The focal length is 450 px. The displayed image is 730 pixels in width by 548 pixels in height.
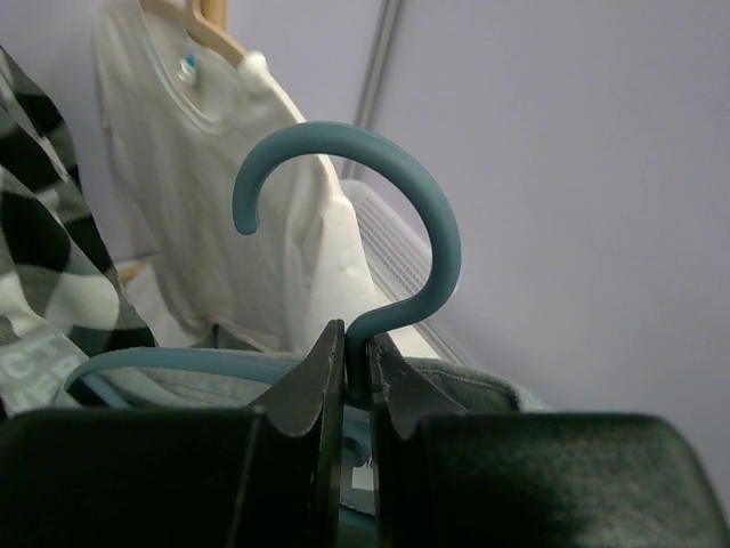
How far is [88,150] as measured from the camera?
1.975ft

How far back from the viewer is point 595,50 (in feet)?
1.76

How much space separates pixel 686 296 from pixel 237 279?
532 mm

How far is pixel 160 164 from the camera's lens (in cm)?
50.9

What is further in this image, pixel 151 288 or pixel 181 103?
pixel 151 288

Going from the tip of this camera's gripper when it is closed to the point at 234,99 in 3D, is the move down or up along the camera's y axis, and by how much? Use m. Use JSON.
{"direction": "up", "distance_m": 0.164}

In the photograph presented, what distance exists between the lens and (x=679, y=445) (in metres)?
0.03

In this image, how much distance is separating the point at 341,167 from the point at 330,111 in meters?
0.14

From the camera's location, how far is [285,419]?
0.233ft

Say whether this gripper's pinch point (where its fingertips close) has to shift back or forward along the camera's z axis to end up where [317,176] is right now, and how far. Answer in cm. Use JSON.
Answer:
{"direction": "forward", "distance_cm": 16.4}

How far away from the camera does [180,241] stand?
0.56 metres

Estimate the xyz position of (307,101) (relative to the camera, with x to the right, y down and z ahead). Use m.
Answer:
(-0.105, -0.313, 0.786)

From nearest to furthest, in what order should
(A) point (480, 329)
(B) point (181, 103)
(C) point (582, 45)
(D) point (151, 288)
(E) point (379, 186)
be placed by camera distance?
1. (B) point (181, 103)
2. (C) point (582, 45)
3. (D) point (151, 288)
4. (A) point (480, 329)
5. (E) point (379, 186)

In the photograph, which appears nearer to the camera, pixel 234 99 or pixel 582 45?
pixel 234 99

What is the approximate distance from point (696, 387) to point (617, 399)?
0.11 m

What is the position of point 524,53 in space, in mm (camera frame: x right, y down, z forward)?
(217, -309, 607)

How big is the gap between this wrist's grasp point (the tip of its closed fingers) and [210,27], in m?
0.33

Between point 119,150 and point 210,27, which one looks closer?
point 210,27

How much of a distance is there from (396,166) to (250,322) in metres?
0.50

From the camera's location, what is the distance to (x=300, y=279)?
0.35 metres

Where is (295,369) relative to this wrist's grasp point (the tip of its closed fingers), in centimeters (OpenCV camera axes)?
(-1.4, 0.1, -4.8)

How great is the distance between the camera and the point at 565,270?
0.64 metres

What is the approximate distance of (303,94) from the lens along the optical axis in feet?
2.53

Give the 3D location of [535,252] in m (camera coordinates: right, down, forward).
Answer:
(0.256, -0.038, 0.673)

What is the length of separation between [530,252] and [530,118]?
19.6 centimetres

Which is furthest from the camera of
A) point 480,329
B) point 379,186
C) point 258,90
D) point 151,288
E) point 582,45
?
point 379,186
